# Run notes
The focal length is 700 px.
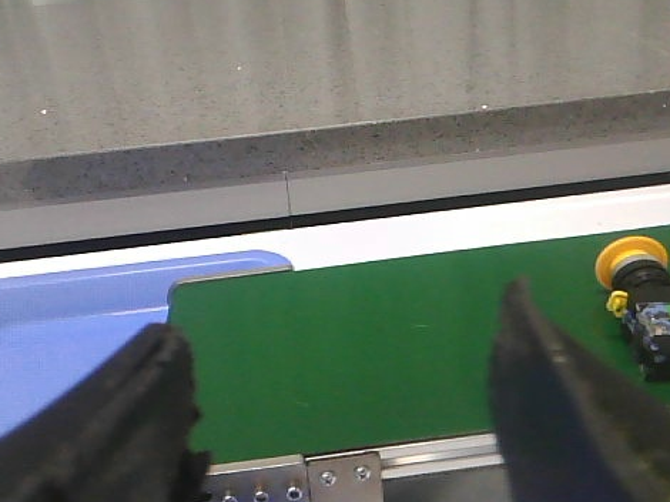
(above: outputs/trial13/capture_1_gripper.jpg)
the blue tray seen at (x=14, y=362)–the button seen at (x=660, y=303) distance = 40 cm
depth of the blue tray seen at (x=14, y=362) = 48 cm
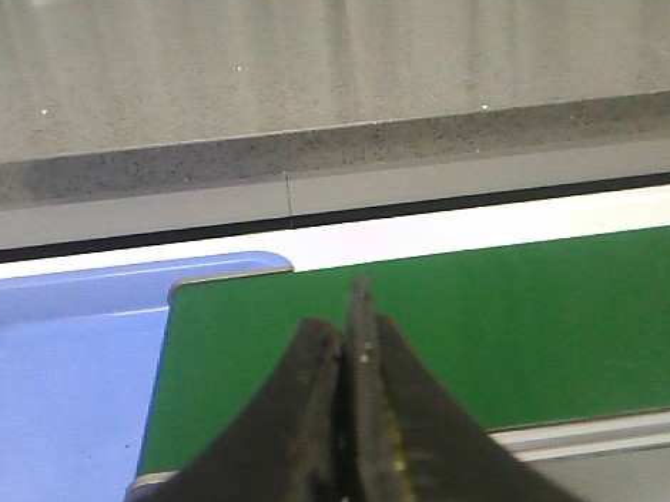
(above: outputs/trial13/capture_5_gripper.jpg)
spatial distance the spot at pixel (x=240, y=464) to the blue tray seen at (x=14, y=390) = 44 cm
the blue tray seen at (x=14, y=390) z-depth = 46 cm
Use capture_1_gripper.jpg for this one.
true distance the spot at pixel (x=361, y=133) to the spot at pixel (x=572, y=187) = 20 cm
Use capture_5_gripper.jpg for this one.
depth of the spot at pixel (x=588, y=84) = 60 cm
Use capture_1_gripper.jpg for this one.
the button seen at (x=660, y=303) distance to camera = 34 cm
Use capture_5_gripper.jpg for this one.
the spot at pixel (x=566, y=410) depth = 33 cm
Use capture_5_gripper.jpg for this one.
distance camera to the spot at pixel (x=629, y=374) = 34 cm
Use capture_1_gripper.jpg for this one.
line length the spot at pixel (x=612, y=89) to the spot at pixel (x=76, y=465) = 60 cm
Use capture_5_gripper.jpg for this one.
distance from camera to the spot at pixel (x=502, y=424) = 33 cm
